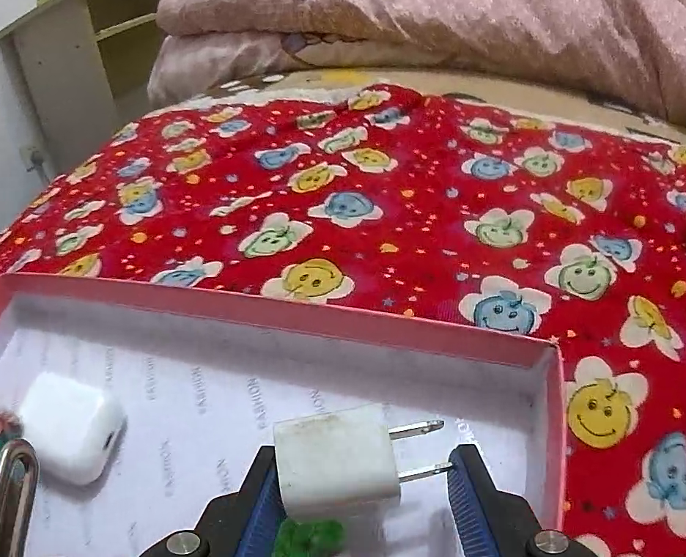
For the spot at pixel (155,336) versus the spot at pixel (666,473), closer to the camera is the spot at pixel (666,473).
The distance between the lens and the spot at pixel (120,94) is 123 cm.
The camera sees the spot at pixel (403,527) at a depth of 13 cm.
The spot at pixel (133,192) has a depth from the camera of 33 cm.
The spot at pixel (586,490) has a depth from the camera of 12 cm.
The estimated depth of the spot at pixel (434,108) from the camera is 36 cm.
